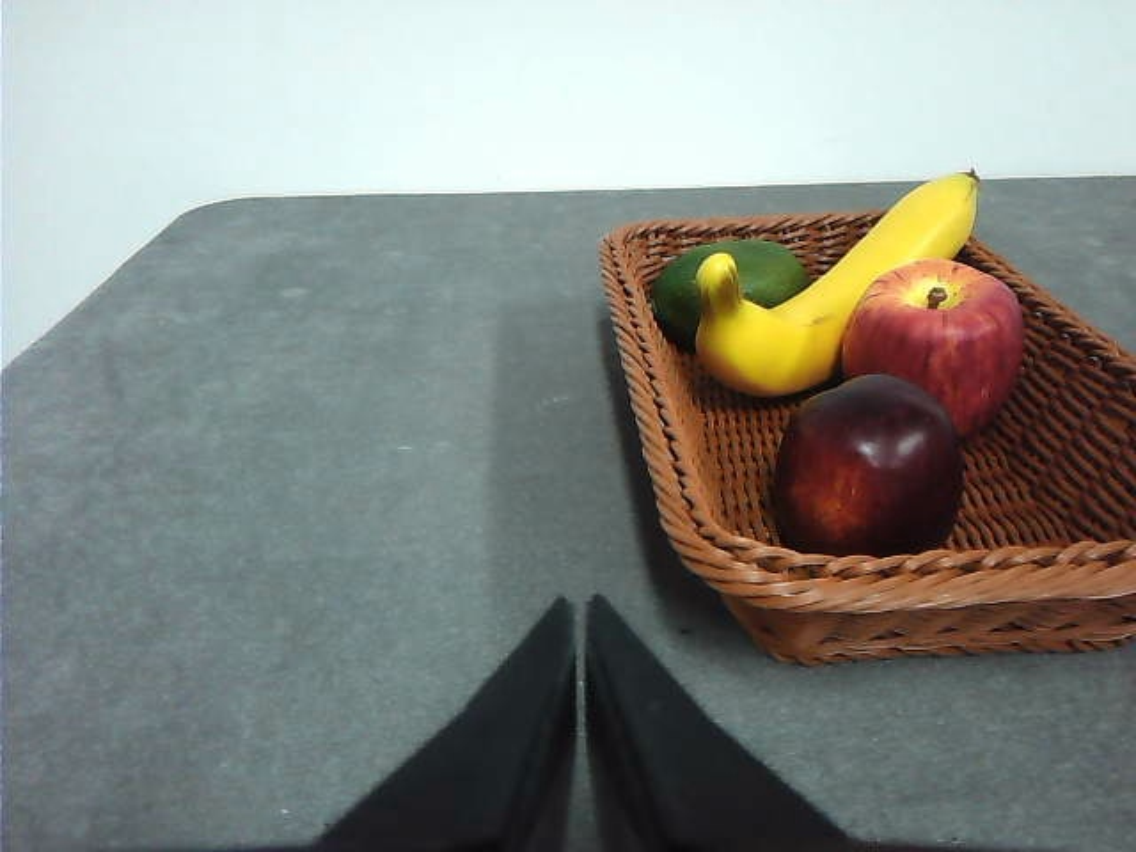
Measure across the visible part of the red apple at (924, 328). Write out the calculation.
Real size ≈ 6.7 cm
Edges: (865, 298), (1018, 377)
Size in the image = √((1018 − 865)² + (377 − 298)²) = 172 px
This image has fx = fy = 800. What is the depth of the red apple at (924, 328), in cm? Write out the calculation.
Depth = focal length × real size / size in the image = 800 × 6.7 / 172 = 31.2 cm
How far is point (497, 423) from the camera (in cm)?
38.6
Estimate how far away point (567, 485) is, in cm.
34.5
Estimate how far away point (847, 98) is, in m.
0.676
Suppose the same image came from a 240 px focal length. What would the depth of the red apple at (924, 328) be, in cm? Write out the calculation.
Depth = focal length × real size / size in the image = 240 × 6.7 / 172 = 9.3 cm
